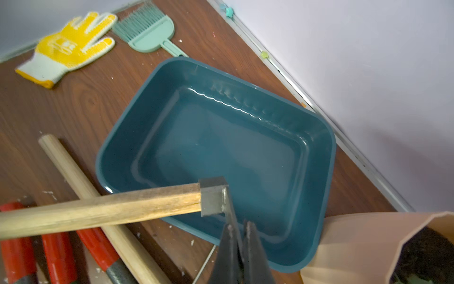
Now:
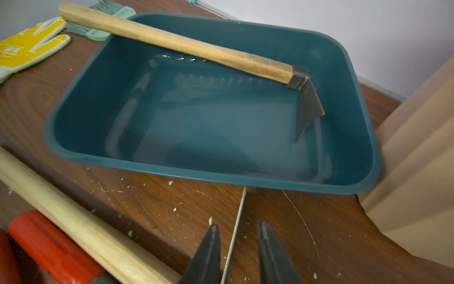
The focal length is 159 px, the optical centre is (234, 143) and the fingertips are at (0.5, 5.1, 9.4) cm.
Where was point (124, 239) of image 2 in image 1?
[134, 241]
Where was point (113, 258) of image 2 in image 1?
[126, 254]
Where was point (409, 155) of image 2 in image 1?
[330, 268]
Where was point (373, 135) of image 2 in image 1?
[318, 232]
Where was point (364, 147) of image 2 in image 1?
[309, 237]
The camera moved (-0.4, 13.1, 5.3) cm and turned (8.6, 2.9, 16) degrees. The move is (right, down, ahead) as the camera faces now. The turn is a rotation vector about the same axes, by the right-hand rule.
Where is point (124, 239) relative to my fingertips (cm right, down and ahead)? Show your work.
Same point in image 1: (134, 241)
Lens distortion: small
With the camera's turn undone = (134, 241) rotated by (-8.6, -2.9, -16) degrees = (148, 312)
Shift in y = 312 - 239 = 73 px
Pixels from centre = 312 - 143 = 169 px
Depth = (focal length · move down - pixels from centre · move ahead) / shift = (159 · 13.1 - 169 · 5.3) / 73 = (2082.9 - 895.7) / 73 = 1187.2 / 73 = 16.3 cm
Right of the camera ≈ -11.4 cm
Down from the camera ≈ 9.3 cm
From the fingertips = (right, down, depth) - fingertips = (-11.4, 9.3, 16.3) - (0.5, 5.1, 9.4) = (-11.9, 4.2, 6.9) cm
Between the fingers? no
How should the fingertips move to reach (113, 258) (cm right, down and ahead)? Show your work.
Same point in image 1: (126, 254)
Lens distortion: small
With the camera's turn undone = (126, 254) rotated by (-8.6, -2.9, -16) degrees = (142, 332)
Shift in y = 332 - 258 = 74 px
Pixels from centre = 332 - 143 = 189 px
Depth = (focal length · move down - pixels from centre · move ahead) / shift = (159 · 13.1 - 189 · 5.3) / 74 = (2082.9 - 1001.7) / 74 = 1081.2 / 74 = 14.6 cm
Right of the camera ≈ -11.2 cm
Down from the camera ≈ 9.9 cm
From the fingertips = (right, down, depth) - fingertips = (-11.2, 9.9, 14.6) - (0.5, 5.1, 9.4) = (-11.7, 4.8, 5.2) cm
Between the fingers? no
